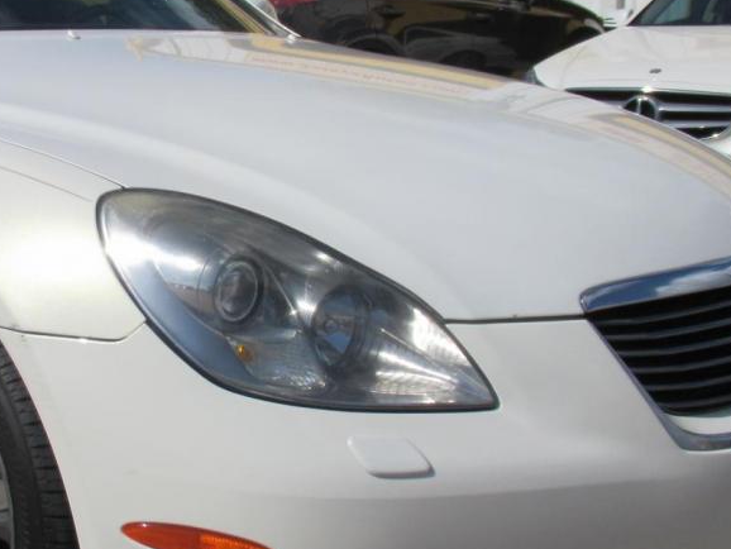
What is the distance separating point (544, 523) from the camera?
204 centimetres

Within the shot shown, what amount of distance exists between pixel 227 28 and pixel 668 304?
179 cm

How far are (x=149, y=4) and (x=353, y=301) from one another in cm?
184

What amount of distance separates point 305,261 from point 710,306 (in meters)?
0.71

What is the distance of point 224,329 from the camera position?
79.0 inches

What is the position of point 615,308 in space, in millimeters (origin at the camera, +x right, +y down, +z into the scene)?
(374, 51, 2214)

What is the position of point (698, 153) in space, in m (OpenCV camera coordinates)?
(0.66, -0.24, 2.94)

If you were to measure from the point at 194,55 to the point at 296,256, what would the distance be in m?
1.14

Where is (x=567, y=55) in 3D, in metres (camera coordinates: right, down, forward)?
(1.09, -1.21, 8.02)

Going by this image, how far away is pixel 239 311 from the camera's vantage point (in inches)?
79.6

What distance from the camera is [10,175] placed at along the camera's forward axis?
2195 mm

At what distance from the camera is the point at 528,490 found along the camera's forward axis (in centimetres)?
202

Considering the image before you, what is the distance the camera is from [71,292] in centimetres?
204

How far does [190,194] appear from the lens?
6.99 ft

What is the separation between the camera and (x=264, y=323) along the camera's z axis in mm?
2023

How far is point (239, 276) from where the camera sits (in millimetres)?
2048

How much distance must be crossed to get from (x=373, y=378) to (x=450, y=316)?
151 mm
